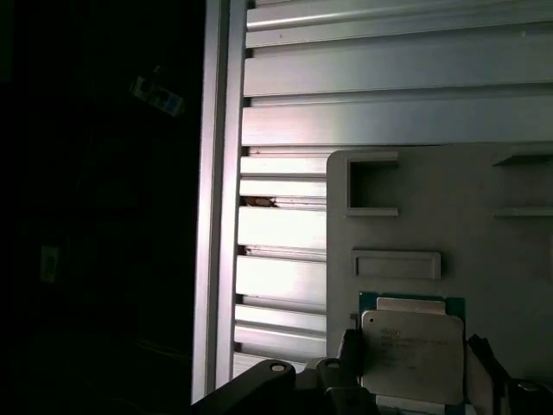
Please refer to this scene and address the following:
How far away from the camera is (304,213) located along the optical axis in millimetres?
255

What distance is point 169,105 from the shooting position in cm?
121.3

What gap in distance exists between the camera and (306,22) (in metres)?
0.254

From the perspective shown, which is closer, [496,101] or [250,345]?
[496,101]

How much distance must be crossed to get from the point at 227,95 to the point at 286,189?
0.088 m

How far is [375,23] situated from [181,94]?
1.085m

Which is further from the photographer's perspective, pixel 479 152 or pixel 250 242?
pixel 250 242

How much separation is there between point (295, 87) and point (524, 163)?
0.159 meters

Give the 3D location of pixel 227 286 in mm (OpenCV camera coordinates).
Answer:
(-37, 57, 270)

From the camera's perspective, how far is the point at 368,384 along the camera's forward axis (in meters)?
0.153

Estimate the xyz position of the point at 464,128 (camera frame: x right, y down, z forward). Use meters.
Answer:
(0.124, -0.056, 0.222)

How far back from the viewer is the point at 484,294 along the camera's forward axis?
0.214m

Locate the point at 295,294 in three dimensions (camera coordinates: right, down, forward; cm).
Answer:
(1.5, 6.1, 26.0)

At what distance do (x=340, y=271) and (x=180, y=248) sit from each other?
103.7 centimetres

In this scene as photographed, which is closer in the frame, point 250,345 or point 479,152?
point 479,152

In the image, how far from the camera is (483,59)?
0.217 meters

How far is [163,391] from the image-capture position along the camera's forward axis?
1.253m

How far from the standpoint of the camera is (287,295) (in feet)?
0.861

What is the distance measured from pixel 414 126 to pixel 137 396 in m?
1.431

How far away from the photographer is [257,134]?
265 millimetres

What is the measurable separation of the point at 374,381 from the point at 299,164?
0.509 feet
